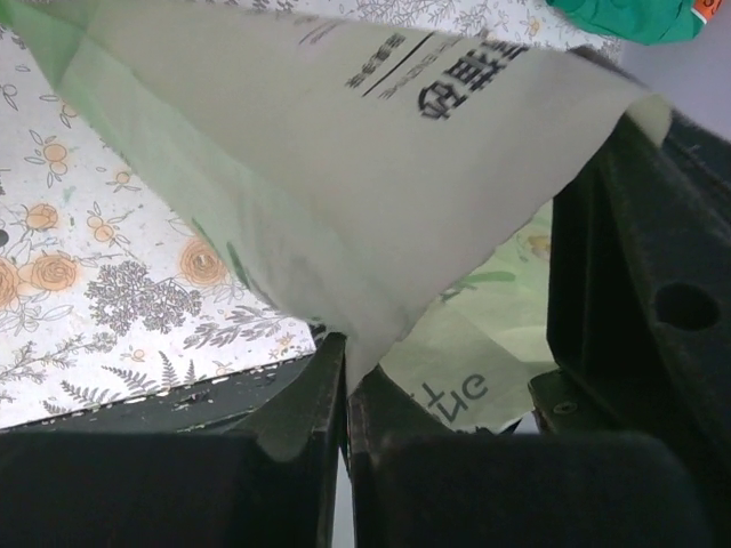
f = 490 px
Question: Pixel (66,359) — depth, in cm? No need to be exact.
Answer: It's roughly 36 cm from the lens.

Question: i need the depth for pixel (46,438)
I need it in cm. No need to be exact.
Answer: I'd estimate 3 cm.

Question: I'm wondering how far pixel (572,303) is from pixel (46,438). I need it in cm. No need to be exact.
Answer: It comes to 12 cm.

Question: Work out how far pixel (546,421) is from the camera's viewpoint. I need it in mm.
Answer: The camera is 123 mm from pixel (546,421).

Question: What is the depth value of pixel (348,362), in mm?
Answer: The camera is 115 mm from pixel (348,362).

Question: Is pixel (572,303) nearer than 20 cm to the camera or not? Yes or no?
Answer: Yes.

